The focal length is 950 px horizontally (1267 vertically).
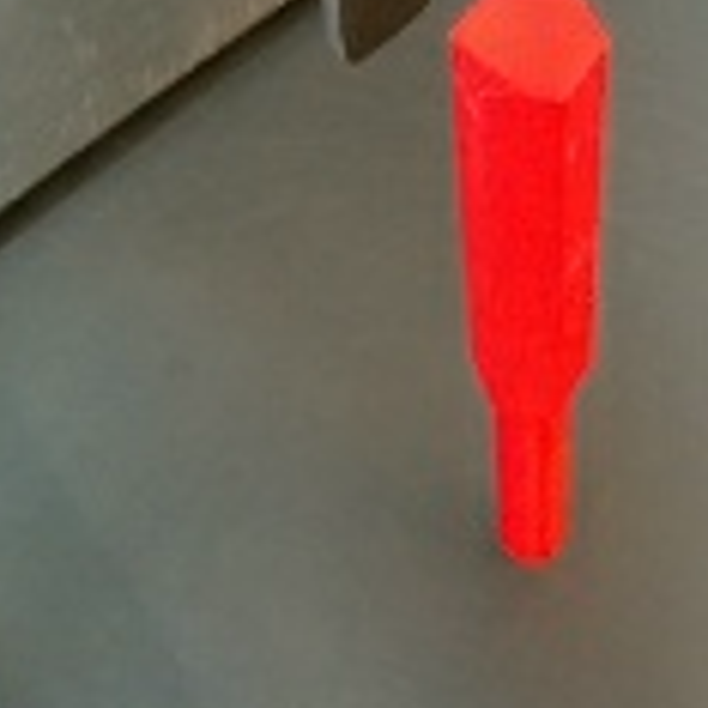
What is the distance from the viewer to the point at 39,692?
208mm

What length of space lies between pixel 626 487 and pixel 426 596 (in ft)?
0.16

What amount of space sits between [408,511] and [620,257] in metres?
0.08

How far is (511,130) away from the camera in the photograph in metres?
0.13

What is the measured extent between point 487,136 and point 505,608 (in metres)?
0.09

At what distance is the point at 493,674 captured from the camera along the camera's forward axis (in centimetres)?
19.2

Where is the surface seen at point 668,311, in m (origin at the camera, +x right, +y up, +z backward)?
(0.079, 0.008, -0.230)

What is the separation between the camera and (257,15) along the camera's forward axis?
29.8 centimetres

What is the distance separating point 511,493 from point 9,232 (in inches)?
6.35

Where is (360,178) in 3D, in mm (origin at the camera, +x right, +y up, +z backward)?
(2, 37, -269)

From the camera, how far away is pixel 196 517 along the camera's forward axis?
22.3 centimetres

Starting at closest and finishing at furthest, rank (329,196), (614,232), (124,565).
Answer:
1. (124,565)
2. (614,232)
3. (329,196)

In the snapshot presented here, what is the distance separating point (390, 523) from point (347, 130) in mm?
102

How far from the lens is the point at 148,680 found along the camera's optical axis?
0.671ft

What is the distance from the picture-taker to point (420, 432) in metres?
0.22

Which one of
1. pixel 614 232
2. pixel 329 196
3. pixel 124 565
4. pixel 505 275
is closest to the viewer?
pixel 505 275

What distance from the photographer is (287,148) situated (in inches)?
11.01

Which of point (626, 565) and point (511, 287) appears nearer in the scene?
point (511, 287)

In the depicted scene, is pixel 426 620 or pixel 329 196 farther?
pixel 329 196

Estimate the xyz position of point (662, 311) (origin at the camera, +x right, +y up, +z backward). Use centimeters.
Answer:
(7.8, 0.8, -23.1)

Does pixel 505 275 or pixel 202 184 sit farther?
pixel 202 184

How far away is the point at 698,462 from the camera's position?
0.682ft

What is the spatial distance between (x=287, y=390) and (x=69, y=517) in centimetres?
5.4
